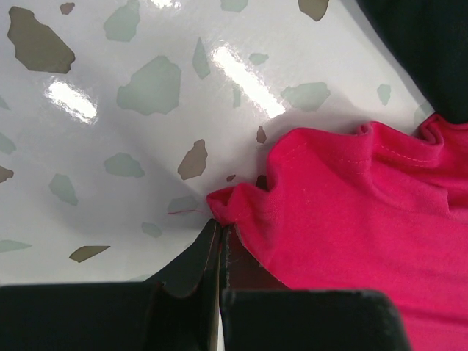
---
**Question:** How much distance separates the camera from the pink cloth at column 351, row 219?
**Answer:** 16.7 cm

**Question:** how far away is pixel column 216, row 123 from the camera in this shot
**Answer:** 12.9 cm

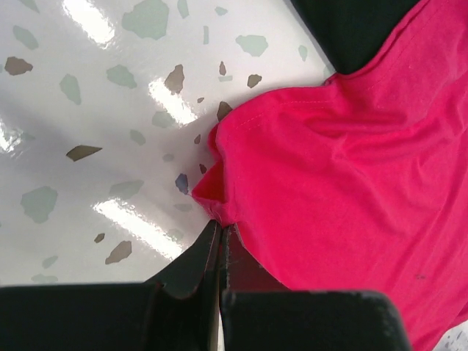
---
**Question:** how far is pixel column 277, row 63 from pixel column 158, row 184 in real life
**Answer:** 12.2 cm

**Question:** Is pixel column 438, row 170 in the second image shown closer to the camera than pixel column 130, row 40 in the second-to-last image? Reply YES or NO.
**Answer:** NO

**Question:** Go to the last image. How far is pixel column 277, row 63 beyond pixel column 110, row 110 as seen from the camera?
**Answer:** 4.1 cm

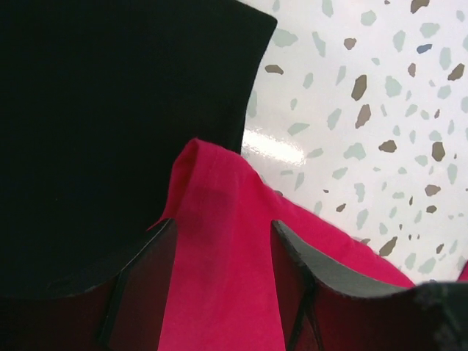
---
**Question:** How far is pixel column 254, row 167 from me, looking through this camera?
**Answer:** 21.2 cm

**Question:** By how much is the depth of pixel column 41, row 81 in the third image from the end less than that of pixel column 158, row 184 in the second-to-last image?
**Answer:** 8.8 cm

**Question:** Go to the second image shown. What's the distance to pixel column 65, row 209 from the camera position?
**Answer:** 17.2 cm

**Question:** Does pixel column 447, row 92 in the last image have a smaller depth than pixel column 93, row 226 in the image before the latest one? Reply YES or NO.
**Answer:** NO

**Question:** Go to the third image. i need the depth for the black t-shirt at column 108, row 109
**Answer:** 16.0 cm

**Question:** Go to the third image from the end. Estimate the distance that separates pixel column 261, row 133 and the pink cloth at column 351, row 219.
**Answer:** 7.9 cm

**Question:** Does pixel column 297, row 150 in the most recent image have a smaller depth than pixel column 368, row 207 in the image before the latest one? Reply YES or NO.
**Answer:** YES

